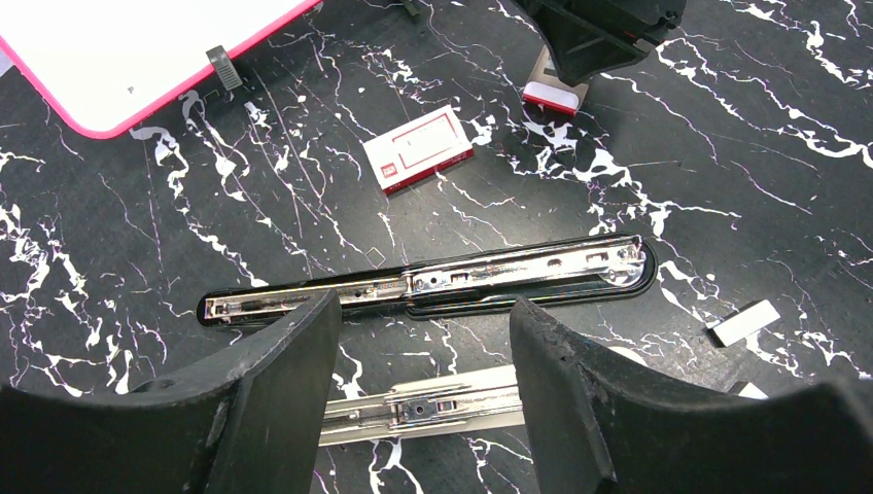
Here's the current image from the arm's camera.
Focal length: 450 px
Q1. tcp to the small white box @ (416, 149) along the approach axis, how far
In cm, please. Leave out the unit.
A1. 17.0

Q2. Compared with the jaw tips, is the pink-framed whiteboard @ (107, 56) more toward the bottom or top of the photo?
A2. top

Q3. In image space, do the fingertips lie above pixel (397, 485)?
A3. yes

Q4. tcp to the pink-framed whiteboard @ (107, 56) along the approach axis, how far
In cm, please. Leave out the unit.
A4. 22.3

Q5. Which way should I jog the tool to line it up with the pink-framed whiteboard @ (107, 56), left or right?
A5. left

